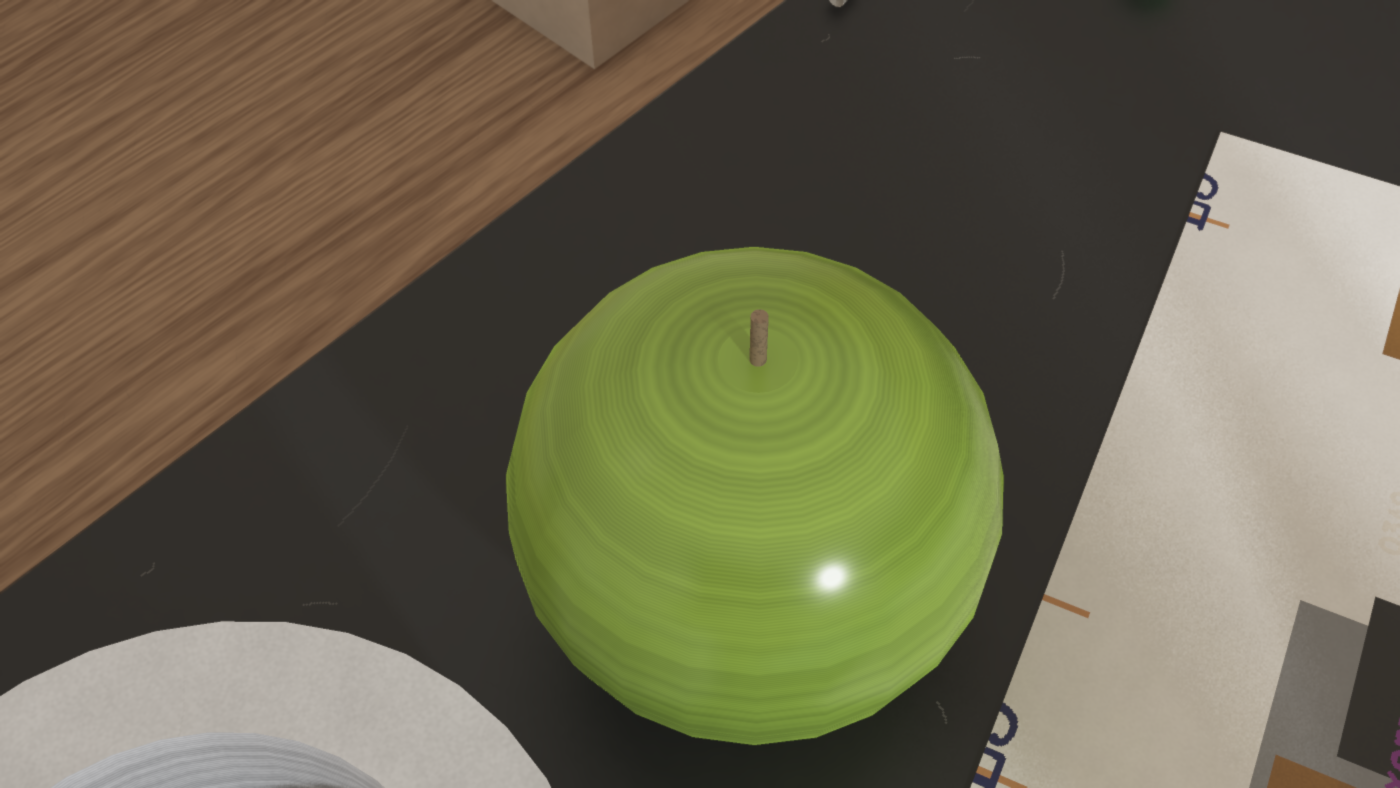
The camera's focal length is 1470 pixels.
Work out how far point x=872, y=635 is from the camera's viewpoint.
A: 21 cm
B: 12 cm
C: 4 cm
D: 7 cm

A

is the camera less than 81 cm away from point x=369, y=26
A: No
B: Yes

A

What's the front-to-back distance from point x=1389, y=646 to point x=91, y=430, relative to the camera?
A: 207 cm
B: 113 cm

B

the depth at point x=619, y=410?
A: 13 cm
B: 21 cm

B

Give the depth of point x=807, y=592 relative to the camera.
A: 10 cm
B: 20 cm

B

